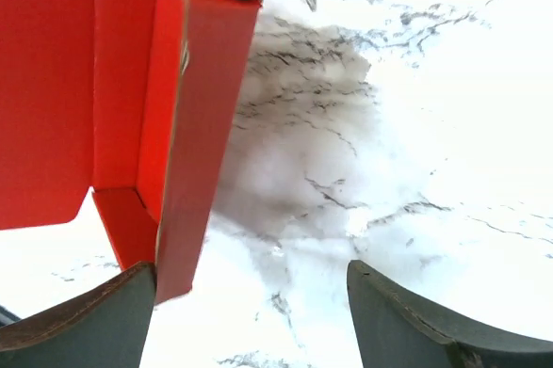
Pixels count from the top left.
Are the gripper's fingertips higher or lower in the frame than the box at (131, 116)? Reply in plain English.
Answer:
In the frame, the gripper's fingertips appear lower than the box at (131, 116).
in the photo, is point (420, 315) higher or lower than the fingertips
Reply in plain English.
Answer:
Point (420, 315) is lower in the photo.
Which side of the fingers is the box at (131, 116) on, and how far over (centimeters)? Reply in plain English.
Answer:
The left-right offset of the box at (131, 116) with respect to the end effector is 5.9 cm left.
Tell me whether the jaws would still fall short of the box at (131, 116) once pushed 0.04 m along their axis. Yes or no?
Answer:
Yes
